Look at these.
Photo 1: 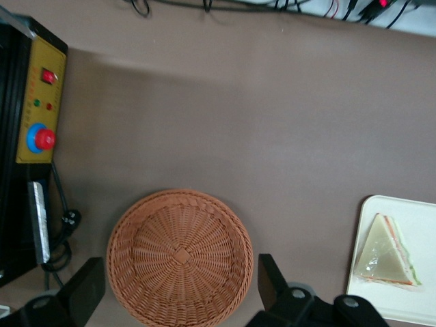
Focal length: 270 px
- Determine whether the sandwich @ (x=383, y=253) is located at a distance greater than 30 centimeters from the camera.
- Yes
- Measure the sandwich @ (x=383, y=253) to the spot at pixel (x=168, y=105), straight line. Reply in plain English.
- Roughly 54.0 centimeters in a straight line.
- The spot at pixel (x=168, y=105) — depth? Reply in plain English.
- Around 57.5 centimeters.
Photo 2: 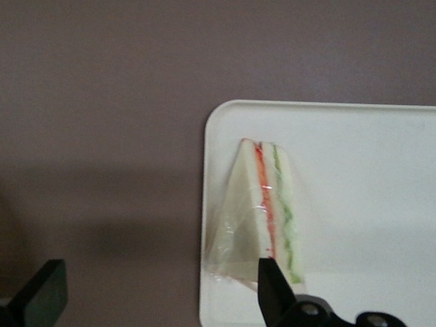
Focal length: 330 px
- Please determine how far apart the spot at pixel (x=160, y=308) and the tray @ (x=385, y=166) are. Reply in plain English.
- It comes to 29.1 centimeters.
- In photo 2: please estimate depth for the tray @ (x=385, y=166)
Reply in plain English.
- The depth is 36.2 centimeters.
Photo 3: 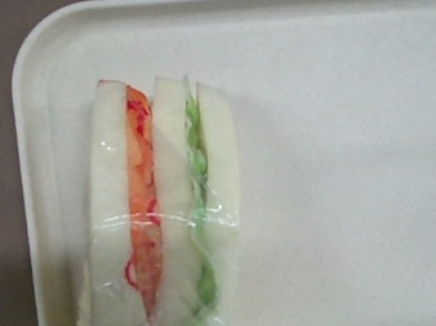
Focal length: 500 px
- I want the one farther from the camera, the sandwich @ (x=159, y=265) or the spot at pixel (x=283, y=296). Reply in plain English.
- The spot at pixel (x=283, y=296) is the farther one.
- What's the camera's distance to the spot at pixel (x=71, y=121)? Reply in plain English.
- It's roughly 21.0 centimeters from the lens.
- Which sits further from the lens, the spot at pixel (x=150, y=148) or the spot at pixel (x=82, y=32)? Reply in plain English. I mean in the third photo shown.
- I'd go with the spot at pixel (x=82, y=32).
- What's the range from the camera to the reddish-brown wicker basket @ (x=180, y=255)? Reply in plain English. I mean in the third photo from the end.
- 56.3 centimeters, roughly.
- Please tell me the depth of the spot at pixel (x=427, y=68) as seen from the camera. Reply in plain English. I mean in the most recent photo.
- Somewhere near 21.6 centimeters.
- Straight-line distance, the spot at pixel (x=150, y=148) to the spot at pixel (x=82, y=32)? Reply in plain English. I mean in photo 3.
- The distance is about 9.3 centimeters.
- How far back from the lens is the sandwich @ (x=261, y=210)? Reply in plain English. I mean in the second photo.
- Around 31.0 centimeters.
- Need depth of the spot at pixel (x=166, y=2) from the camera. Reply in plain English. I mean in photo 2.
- About 33.6 centimeters.
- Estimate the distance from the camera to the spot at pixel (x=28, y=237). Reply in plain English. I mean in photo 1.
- Roughly 52.2 centimeters from the viewpoint.
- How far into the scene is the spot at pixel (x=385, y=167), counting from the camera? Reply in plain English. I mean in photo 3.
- Estimated at 21.2 centimeters.
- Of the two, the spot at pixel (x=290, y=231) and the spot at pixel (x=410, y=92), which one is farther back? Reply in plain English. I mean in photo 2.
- The spot at pixel (x=410, y=92) is further.
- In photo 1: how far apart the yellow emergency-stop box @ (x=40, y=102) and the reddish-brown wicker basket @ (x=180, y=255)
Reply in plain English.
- Approximately 41.1 centimeters.
